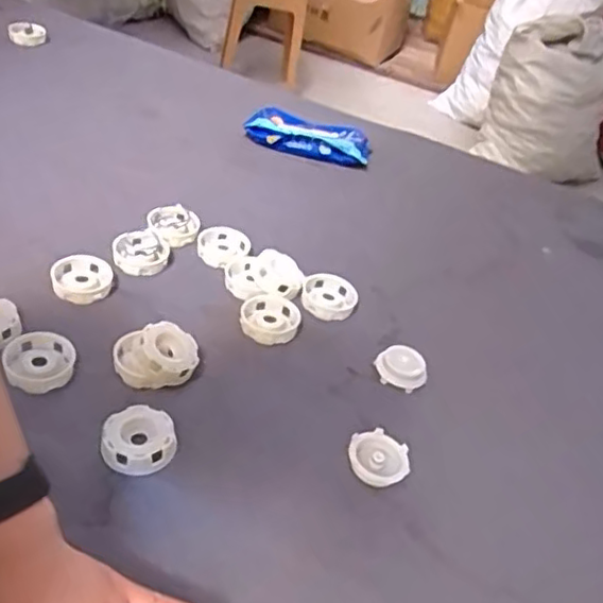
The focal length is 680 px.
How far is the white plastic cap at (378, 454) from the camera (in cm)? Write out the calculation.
Edges: (348, 457), (409, 457)
Physical size ≈ 5.4 cm
Size in pixels = 409 - 348 = 61 px
Depth = focal length * physical size / size in pixels = 680 * 5.4 / 61 = 60.2 cm
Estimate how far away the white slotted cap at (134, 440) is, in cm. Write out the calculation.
Edges: (99, 440), (177, 440)
Physical size ≈ 6.6 cm
Size in pixels = 177 - 99 = 78 px
Depth = focal length * physical size / size in pixels = 680 * 6.6 / 78 = 57.5 cm
